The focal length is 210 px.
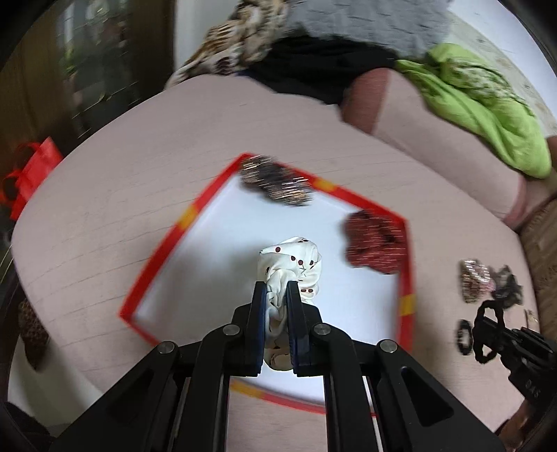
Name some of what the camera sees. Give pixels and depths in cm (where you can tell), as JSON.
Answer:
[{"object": "red dotted scrunchie", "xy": [376, 243], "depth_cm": 23.6}, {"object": "pink bolster", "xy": [435, 132], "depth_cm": 43.9}, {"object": "red-rimmed tray", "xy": [195, 216], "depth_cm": 23.1}, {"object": "white cherry-print scrunchie", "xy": [292, 259], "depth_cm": 14.1}, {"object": "red bag", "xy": [31, 174]}]

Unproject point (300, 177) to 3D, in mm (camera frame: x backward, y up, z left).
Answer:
(-266, 71, -30)

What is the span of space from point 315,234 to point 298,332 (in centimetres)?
19.1

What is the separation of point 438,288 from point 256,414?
302mm

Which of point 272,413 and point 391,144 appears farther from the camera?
point 391,144

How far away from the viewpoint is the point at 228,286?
0.202m

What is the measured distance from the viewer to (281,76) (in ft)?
1.754

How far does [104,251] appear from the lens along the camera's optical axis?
0.201m

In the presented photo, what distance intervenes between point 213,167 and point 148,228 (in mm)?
139

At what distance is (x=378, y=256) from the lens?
0.767 feet

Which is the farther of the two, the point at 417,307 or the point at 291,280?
the point at 417,307

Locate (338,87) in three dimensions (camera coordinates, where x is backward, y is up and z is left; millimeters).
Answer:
(-523, 444, -188)

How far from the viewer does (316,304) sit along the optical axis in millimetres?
208

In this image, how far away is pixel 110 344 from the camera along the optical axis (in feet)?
0.485

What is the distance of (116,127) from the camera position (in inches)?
14.68

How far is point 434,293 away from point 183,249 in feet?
1.137

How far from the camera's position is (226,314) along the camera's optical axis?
0.609 feet

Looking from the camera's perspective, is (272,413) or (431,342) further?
(431,342)
